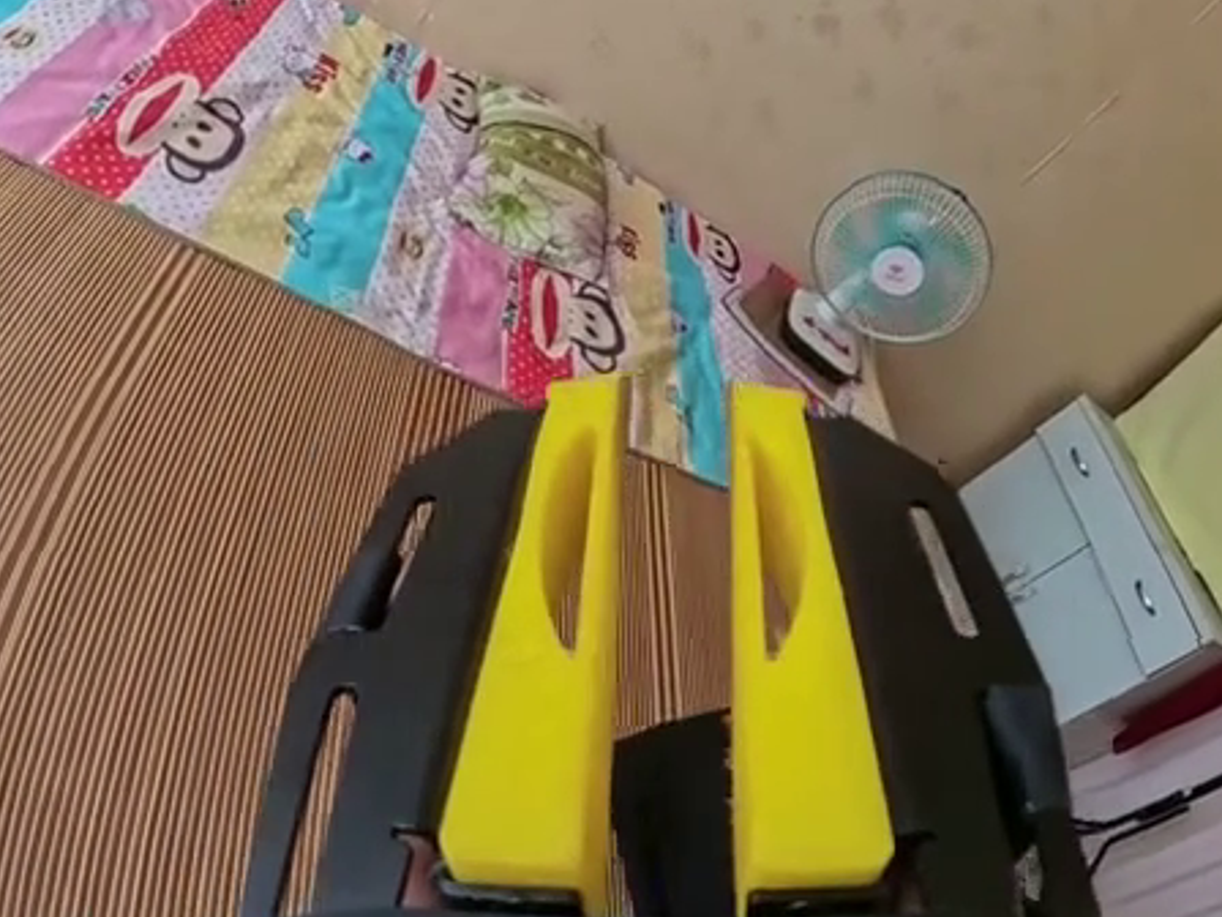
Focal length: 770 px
Prompt: What depth does the camera see the green floral pillow at? I need it in feet. Leave out the unit.
Response: 4.8

Prompt: Could a parallel gripper set to 0.5 feet close around the green floral pillow? Yes or no?
Response: No

